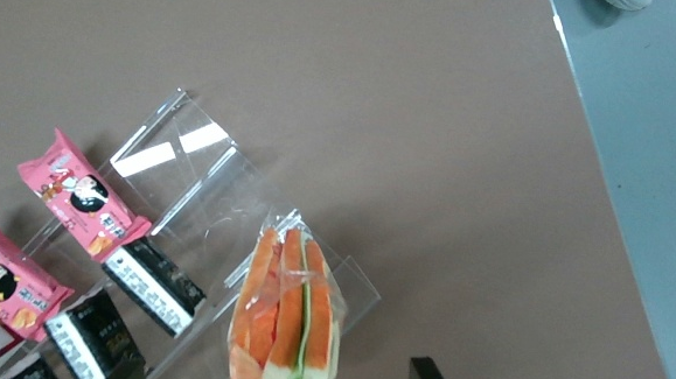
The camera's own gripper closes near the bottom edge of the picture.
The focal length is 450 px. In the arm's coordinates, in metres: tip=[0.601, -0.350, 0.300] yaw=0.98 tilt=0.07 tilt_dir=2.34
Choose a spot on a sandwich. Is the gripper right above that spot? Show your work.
Sandwich: pixel (287, 335)
Going straight down, the gripper lands at: (290, 298)
Offset right in the picture ~ -0.001 m
Offset up in the picture ~ -0.013 m
Picture right, in the arm's axes = (cos(yaw), sin(yaw)) = (cos(0.98), sin(0.98)) = (0.557, 0.830)
Picture up, in the arm's axes = (-sin(yaw), cos(yaw)) = (-0.830, 0.557)
Move = offset right * picture right + offset up * picture up = -0.001 * (0.557, 0.830) + (-0.013) * (-0.830, 0.557) = (0.010, -0.008) m
Goal = tip + move = (0.601, -0.350) + (0.010, -0.008) = (0.611, -0.358) m
Distance to move = sqrt(0.010**2 + (-0.008)**2) = 0.013 m
Lined up (within 0.02 m)? 0.013 < 0.02, so yes
